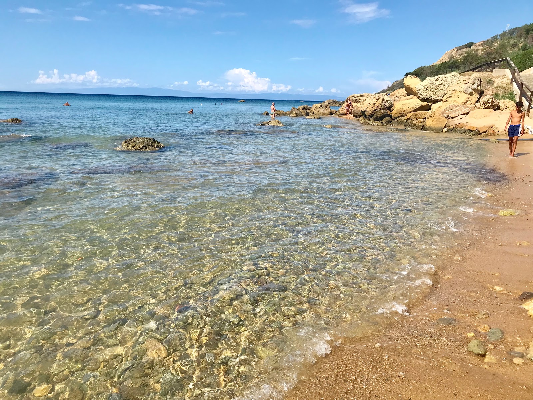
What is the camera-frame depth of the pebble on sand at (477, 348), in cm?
334.6
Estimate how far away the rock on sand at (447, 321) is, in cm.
389.5
